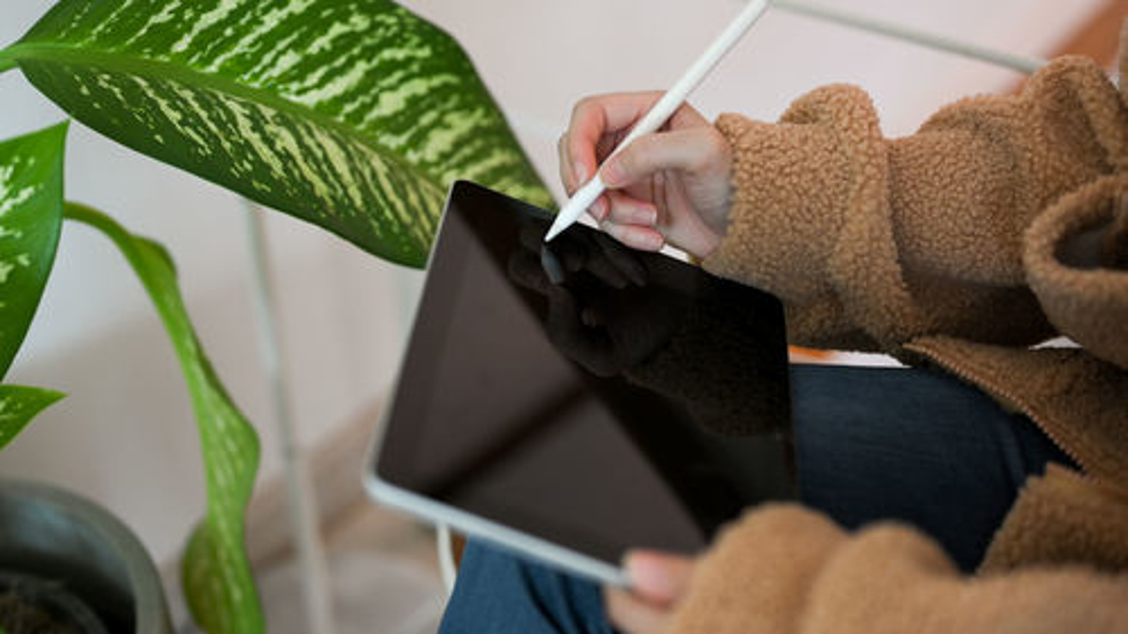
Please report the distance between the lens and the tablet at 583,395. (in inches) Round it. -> around 28 inches
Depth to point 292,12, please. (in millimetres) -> around 776 millimetres
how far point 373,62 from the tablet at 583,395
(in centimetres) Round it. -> around 21 centimetres
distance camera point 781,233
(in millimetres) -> around 818 millimetres
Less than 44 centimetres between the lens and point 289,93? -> no
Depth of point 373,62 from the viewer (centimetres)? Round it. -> around 80 centimetres
